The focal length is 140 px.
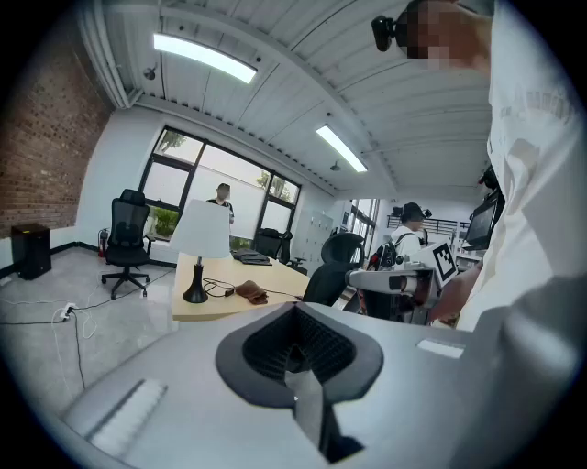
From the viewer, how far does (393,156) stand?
1.970 m

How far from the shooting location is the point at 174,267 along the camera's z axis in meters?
2.043

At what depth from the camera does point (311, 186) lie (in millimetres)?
3740

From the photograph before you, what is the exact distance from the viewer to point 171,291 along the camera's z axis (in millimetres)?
1411

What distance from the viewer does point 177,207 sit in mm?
2177

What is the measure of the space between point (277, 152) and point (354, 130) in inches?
70.12

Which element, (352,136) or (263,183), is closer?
(352,136)

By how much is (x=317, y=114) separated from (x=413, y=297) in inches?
94.17

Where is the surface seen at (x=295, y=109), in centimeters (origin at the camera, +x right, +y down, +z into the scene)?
(4.7, -184.7, 162.8)

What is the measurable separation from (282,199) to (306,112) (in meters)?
2.159

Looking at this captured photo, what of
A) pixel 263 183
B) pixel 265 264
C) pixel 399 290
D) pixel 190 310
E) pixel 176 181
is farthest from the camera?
pixel 263 183

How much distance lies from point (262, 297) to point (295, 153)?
3.080 meters

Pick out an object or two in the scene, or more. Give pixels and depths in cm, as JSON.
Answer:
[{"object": "lamp", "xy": [200, 229], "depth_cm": 37.6}]

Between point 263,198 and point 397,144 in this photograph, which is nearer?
point 397,144

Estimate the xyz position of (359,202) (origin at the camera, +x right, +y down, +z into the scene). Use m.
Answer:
(2.561, -1.195, 4.886)

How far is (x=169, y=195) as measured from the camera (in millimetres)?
2051

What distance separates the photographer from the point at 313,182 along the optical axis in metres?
3.631

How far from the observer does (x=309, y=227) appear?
325.8cm
